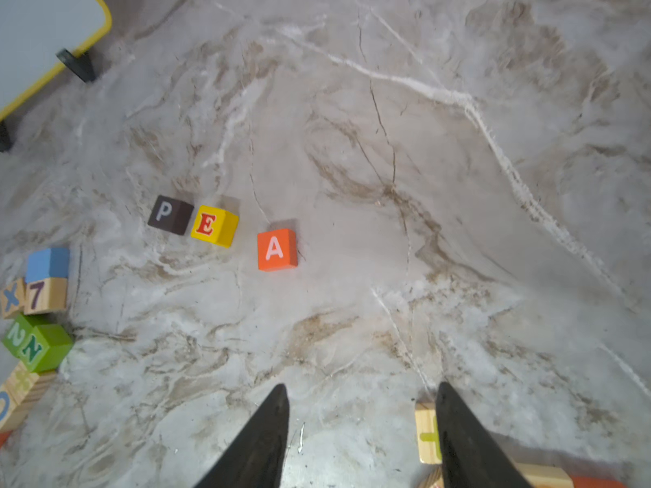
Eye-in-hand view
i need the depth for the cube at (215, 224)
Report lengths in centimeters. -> 23.7cm
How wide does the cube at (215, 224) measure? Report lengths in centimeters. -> 3.4cm
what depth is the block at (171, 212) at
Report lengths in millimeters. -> 254mm
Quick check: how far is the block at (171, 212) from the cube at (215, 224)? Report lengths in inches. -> 2.1in
